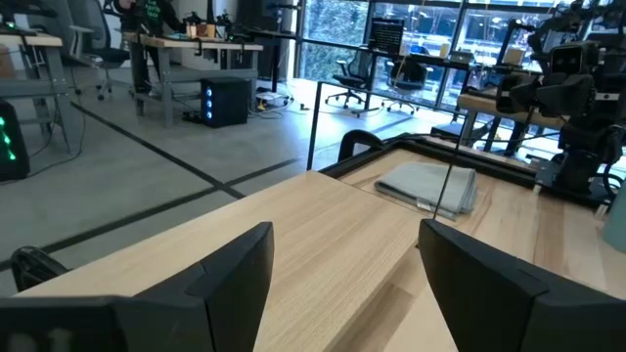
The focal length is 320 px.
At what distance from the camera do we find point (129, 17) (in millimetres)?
3343

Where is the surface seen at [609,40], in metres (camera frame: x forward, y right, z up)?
(0.485, 0.453, 0.214)

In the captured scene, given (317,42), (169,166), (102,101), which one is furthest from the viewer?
(317,42)

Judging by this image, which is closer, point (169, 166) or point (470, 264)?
point (470, 264)

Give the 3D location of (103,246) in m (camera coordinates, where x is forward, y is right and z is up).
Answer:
(1.521, -1.033, -0.328)

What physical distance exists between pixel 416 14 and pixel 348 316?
448.4 centimetres

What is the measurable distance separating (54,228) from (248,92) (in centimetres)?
238.4

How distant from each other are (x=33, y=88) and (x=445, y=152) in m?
2.949

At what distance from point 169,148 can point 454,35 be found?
3511mm

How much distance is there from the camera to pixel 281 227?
0.352 metres

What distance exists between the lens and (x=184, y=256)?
28.9 cm

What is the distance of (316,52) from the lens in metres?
4.768

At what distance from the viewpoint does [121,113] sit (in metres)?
3.416

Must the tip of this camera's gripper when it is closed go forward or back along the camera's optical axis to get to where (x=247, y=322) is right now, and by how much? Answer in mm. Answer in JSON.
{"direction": "back", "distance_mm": 30}

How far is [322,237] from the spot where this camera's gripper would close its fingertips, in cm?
23.8

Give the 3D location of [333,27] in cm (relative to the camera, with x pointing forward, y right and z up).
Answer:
(446.9, 24.0, 214.7)

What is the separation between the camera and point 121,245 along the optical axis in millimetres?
1544

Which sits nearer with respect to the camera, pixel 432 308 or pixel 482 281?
pixel 482 281

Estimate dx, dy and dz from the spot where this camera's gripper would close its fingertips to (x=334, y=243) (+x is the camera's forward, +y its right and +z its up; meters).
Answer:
(0.224, 0.009, -0.049)

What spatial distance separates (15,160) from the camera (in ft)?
6.968

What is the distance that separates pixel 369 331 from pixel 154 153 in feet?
8.912

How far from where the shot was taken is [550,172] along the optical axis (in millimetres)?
700

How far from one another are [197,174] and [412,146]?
6.176 ft

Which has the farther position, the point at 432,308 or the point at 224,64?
the point at 224,64

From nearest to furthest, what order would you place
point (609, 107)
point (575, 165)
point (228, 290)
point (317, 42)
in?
point (228, 290), point (609, 107), point (575, 165), point (317, 42)

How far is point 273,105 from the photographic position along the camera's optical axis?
14.827 feet

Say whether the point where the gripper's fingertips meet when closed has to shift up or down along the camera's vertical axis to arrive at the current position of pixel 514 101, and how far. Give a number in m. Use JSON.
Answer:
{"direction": "up", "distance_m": 0.149}
